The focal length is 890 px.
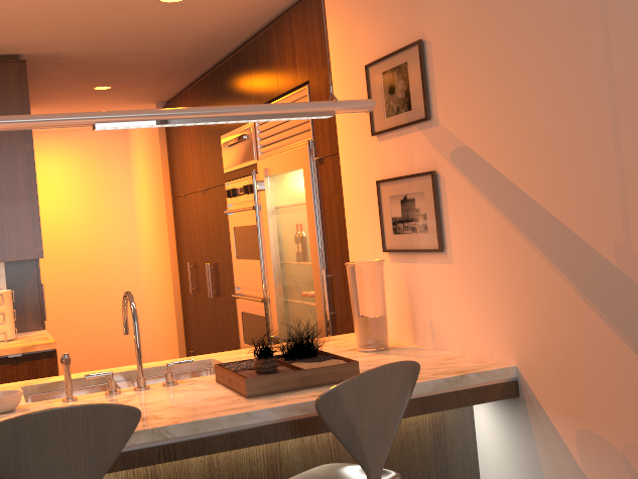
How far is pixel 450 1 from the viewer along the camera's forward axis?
307 centimetres

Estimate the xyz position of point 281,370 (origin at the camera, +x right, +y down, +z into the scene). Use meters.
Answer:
(-0.12, 0.42, 2.92)

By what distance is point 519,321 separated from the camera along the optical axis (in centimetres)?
288

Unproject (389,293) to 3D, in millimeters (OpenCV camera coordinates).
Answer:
(295, 227, 3763)

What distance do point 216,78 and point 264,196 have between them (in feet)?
4.09

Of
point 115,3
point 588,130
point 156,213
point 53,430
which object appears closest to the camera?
point 53,430

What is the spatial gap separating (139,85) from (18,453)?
4.88m

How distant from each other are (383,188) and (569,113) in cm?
123

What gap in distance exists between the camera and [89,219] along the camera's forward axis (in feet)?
29.8

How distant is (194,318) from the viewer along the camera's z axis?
7.39 m

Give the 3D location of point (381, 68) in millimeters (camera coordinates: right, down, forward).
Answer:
(252, -691, 3585)

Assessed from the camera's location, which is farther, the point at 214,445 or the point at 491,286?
the point at 491,286

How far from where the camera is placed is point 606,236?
8.03 feet

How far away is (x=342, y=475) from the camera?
273cm

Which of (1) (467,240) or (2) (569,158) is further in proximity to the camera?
(1) (467,240)

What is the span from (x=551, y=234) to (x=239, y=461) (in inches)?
47.9

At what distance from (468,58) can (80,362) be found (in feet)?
22.8

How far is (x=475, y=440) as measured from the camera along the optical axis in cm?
321

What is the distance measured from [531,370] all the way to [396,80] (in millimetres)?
1263

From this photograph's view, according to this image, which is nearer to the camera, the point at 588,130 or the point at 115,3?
the point at 588,130

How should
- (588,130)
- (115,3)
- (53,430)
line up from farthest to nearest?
(115,3) > (588,130) > (53,430)

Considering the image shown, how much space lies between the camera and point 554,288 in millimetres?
2690

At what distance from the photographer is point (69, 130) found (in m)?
9.03
